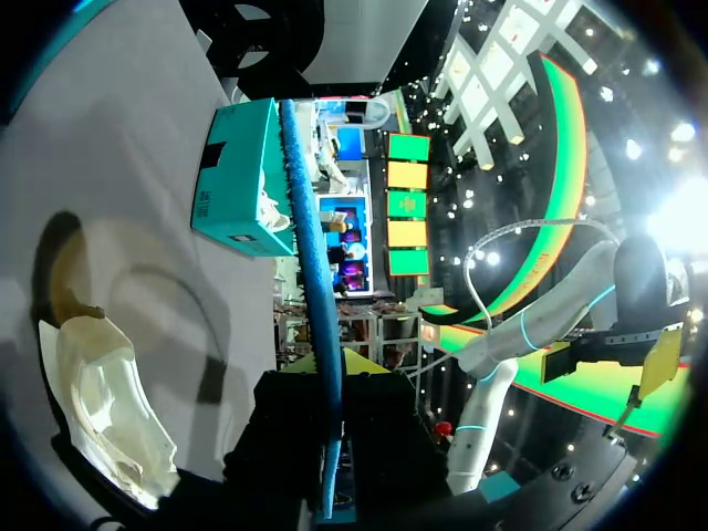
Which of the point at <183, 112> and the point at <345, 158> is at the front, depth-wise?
point at <183, 112>

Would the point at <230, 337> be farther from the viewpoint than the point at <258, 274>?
no

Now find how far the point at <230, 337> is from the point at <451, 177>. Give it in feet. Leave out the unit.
23.4

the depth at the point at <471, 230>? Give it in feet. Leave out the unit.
18.1

